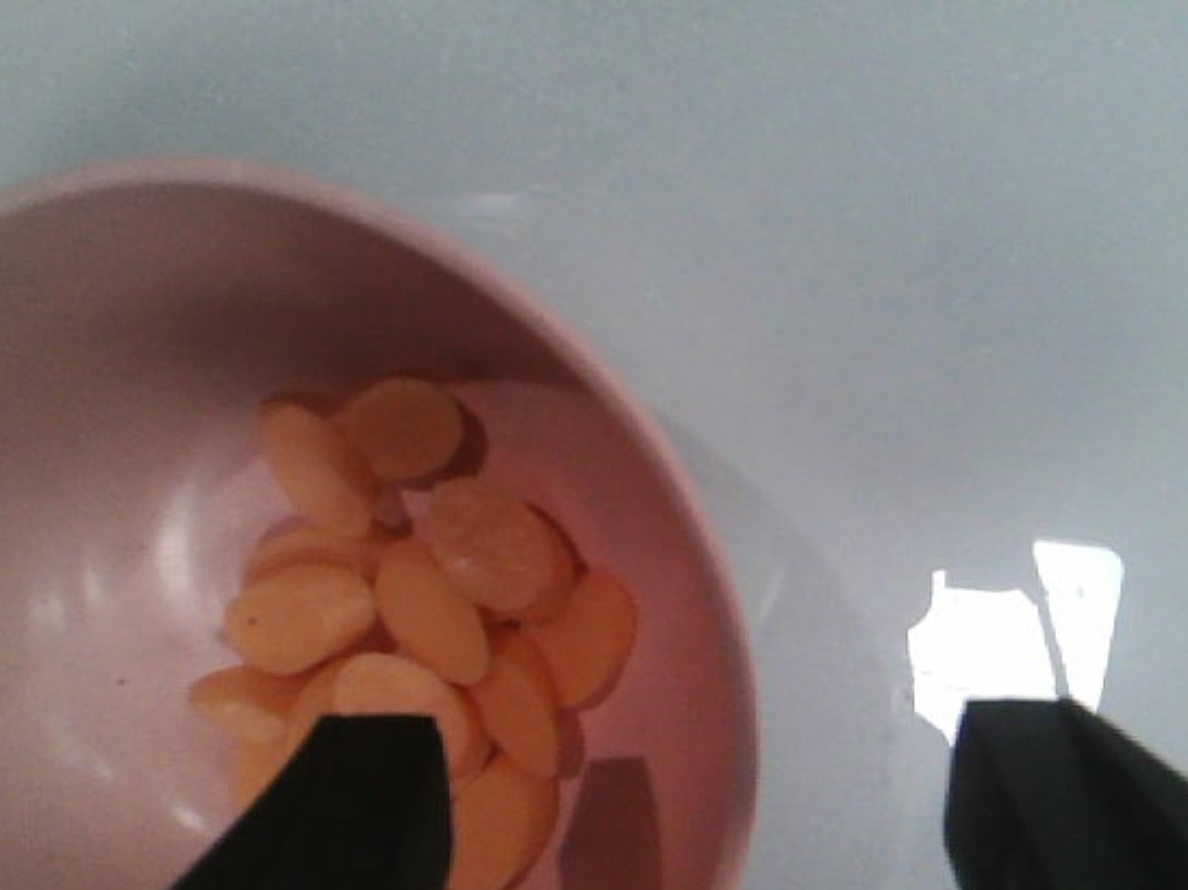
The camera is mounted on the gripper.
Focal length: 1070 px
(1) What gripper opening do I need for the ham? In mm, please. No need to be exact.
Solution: Best guess: 13 millimeters.
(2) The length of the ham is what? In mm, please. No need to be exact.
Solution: Maybe 25 millimeters.
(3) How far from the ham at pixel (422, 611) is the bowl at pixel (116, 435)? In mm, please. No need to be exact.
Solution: About 55 millimeters apart.
